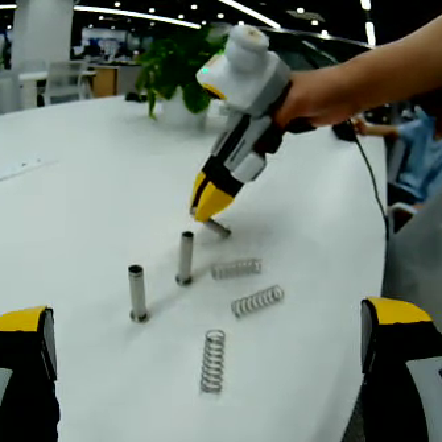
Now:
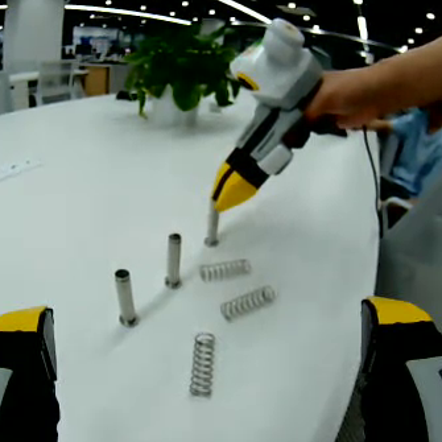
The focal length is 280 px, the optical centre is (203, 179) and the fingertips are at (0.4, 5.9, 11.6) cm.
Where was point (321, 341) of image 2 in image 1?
[329, 340]
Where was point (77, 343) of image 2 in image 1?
[86, 339]
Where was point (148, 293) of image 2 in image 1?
[159, 290]
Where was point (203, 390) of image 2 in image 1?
[213, 387]
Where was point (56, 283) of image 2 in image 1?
[62, 281]
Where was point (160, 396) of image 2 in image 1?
[169, 393]
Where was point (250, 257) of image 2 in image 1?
[260, 257]
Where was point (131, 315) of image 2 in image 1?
[142, 312]
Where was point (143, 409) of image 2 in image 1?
[152, 406]
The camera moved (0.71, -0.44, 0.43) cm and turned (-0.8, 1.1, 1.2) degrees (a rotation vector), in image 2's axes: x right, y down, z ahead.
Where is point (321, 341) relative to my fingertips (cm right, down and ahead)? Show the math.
Match in image 1: (329, 340)
Lens distortion: too large to triangulate
Estimated depth ≈ 20.7 cm
Right of the camera ≈ 10.7 cm
Down from the camera ≈ 14.6 cm
Offset = (right, down, depth) - fingertips = (10.7, 14.6, 20.7) - (0.4, 5.9, 11.6) = (10.3, 8.7, 9.1) cm
Is that point where the fingertips would close? no
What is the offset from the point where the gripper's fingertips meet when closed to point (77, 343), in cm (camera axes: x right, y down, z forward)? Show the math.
Match in image 1: (86, 339)
Lens distortion: too large to triangulate
Estimated depth ≈ 18.5 cm
Right of the camera ≈ -10.4 cm
Down from the camera ≈ 13.5 cm
Offset = (right, down, depth) - fingertips = (-10.4, 13.5, 18.5) - (0.4, 5.9, 11.6) = (-10.8, 7.6, 6.9) cm
Is that point where the fingertips would close? no
